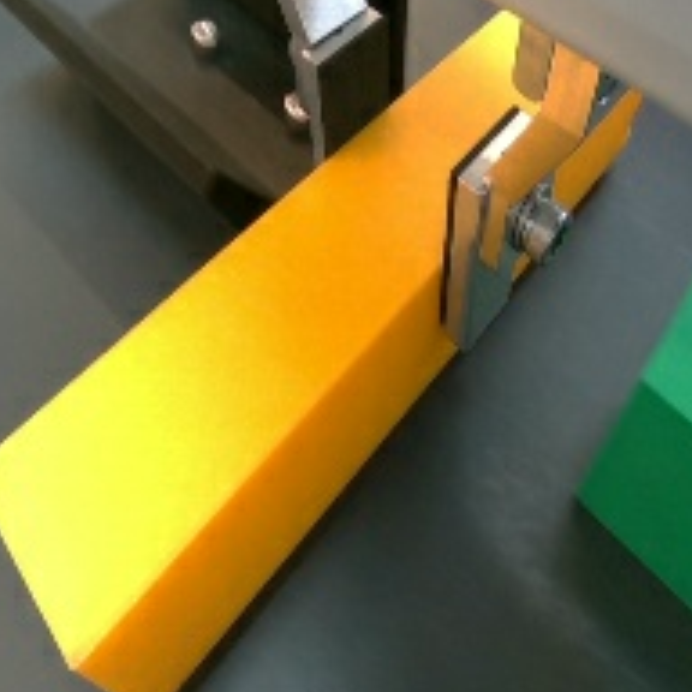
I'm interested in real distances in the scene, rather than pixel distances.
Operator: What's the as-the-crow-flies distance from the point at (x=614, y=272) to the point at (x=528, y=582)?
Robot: 8.7 cm
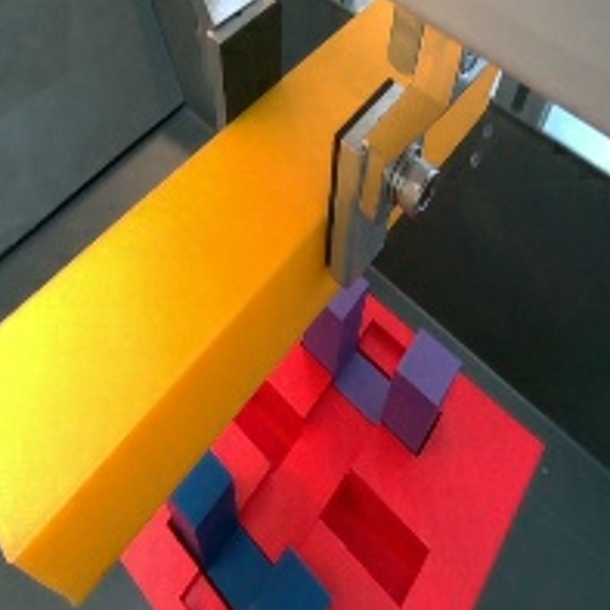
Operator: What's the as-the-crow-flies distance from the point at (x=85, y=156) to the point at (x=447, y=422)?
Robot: 40.2 cm
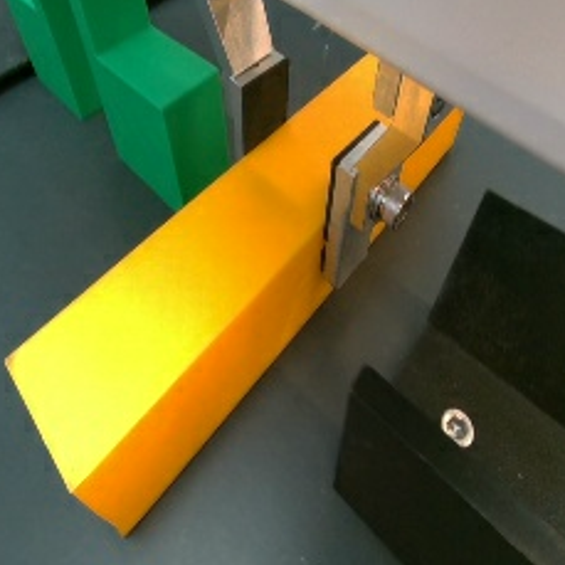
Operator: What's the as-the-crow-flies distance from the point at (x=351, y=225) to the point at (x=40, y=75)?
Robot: 23.0 cm
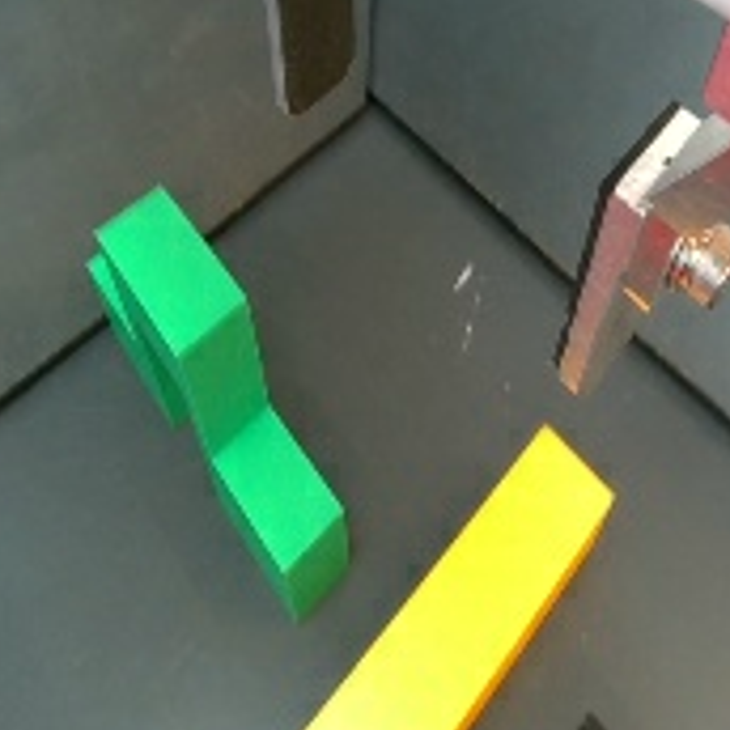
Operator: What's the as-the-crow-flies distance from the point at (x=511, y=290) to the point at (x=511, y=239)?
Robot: 2.9 cm
